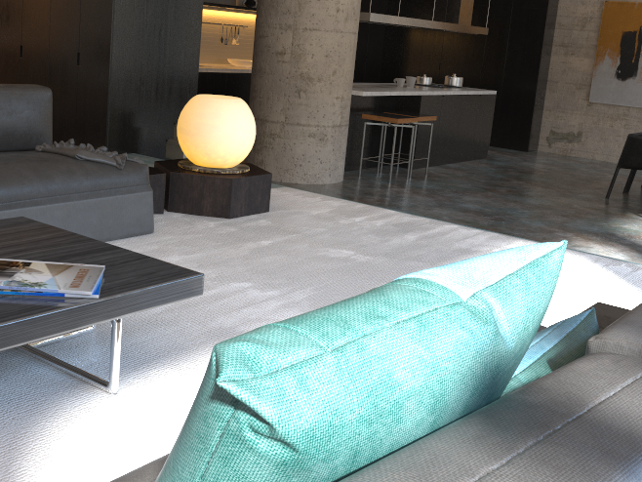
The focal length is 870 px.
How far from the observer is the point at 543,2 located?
512 inches

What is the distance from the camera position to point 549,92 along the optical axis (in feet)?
44.6

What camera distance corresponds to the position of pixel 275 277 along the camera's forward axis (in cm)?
377

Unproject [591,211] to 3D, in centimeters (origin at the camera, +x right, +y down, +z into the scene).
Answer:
(272, -31, 887)

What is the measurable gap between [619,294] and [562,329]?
271cm

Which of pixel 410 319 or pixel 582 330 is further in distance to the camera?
pixel 582 330

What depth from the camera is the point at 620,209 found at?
30.0 feet

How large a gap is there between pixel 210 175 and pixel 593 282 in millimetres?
2074

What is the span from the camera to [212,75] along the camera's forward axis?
11263 millimetres

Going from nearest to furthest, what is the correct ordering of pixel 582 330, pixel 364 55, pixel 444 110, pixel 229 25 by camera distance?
pixel 582 330
pixel 444 110
pixel 229 25
pixel 364 55

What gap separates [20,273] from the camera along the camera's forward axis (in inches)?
92.7

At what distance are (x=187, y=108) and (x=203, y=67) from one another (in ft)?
21.8

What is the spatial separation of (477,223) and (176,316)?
16.2 ft

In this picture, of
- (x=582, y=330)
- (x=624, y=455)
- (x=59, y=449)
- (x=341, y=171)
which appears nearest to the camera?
(x=624, y=455)

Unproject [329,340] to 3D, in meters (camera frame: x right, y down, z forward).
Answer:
(0.01, 0.09, 0.84)

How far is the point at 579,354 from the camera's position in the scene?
148 centimetres

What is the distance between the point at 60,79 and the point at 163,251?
3.37 meters

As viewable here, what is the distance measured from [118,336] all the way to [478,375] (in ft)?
5.36

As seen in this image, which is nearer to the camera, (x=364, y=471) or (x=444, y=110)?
(x=364, y=471)

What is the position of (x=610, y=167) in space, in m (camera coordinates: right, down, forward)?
(4.12, -1.06, 12.58)

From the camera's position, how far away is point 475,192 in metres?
9.31

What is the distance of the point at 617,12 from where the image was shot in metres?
12.8

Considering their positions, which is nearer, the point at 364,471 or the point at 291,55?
the point at 364,471
